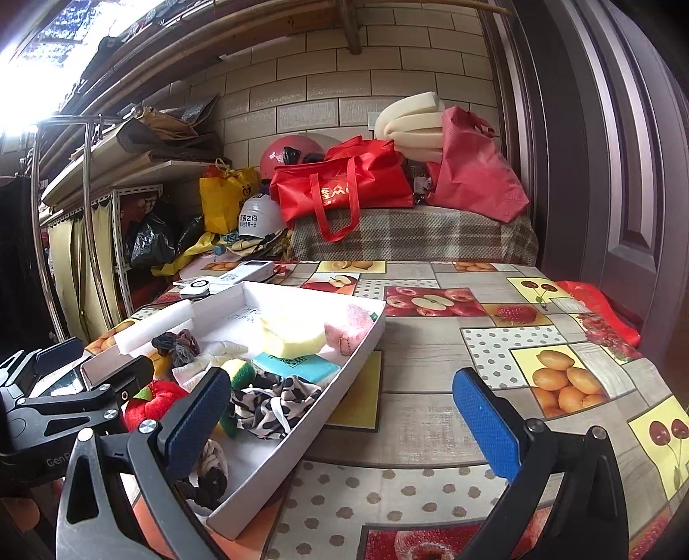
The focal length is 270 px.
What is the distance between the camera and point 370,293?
1.499 feet

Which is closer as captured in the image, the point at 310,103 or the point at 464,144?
the point at 464,144

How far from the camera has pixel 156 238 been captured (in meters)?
0.83

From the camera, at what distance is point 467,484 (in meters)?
0.13

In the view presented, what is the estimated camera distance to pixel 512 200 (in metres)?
0.56

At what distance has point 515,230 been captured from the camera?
591 mm

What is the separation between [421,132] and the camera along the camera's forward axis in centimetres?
66.8

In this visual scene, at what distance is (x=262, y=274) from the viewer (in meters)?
0.51

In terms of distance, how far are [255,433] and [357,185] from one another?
0.63 meters

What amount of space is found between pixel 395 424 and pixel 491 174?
2.195 feet

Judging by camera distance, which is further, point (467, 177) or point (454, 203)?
point (454, 203)

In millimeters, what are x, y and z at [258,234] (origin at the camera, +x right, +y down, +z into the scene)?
(-284, -194, 862)

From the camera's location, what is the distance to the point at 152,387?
15.9cm

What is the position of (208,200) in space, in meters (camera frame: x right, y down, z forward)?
(-0.477, -0.330, 0.830)

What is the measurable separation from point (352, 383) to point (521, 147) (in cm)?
88.4

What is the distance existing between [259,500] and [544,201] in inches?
34.82

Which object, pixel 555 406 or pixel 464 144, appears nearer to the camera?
pixel 555 406
